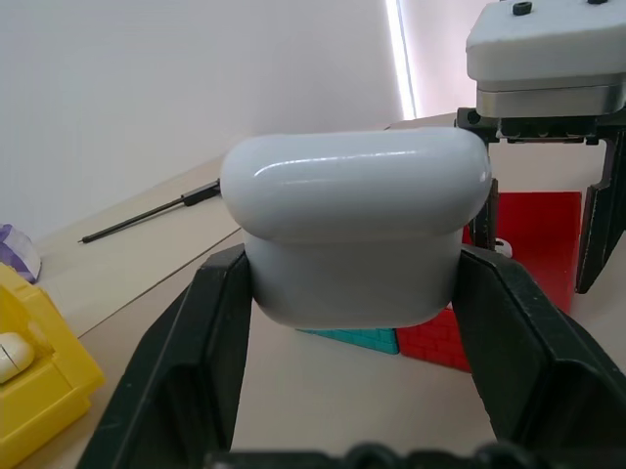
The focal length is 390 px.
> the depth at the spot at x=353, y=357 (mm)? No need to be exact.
205 mm
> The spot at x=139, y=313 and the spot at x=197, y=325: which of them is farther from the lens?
the spot at x=139, y=313
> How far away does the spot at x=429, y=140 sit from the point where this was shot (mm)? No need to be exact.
72 mm
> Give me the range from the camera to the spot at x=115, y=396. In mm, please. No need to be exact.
60 mm
